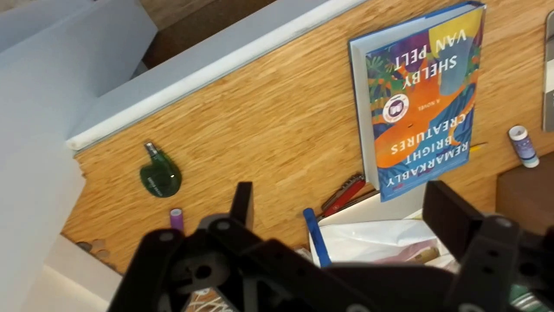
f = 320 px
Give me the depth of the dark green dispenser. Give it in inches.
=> 16.9 in.
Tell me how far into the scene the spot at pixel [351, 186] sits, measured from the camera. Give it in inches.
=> 20.1 in.
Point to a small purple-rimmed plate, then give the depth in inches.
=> This photo doesn't show any small purple-rimmed plate.
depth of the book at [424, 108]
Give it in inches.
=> 16.4 in.
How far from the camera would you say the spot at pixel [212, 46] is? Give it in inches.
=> 17.1 in.
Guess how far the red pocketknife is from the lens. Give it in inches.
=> 20.4 in.
